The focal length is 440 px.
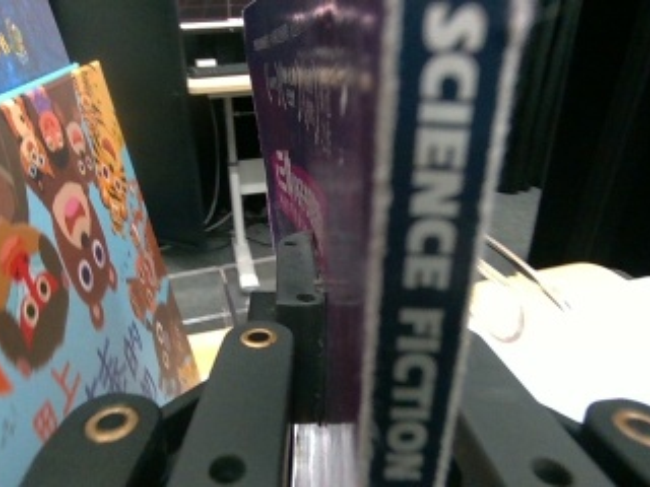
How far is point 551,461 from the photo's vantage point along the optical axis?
0.185 feet

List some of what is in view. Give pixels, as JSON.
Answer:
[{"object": "science fiction book", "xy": [421, 252]}]

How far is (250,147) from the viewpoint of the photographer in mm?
1806

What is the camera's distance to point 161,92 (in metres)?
1.40

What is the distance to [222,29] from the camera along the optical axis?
1568mm

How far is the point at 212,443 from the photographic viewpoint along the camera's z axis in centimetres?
5.4

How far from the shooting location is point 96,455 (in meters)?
0.05

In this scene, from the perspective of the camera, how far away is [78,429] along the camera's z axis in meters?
0.06
